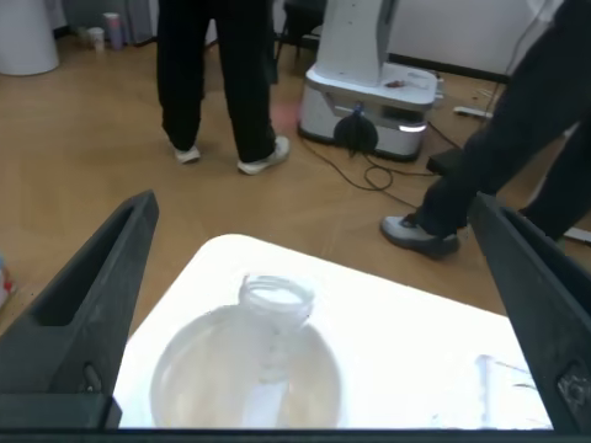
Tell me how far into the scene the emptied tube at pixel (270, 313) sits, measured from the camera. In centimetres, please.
About 16.9 cm from the camera.
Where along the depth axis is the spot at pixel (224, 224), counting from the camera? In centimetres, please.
Roughly 138.6 cm.
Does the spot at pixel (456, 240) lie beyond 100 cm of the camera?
Yes
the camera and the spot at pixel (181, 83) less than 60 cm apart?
No
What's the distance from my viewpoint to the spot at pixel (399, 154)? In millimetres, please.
Estimated at 1798 mm.
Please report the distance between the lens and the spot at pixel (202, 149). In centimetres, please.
It's 174.1 cm away.
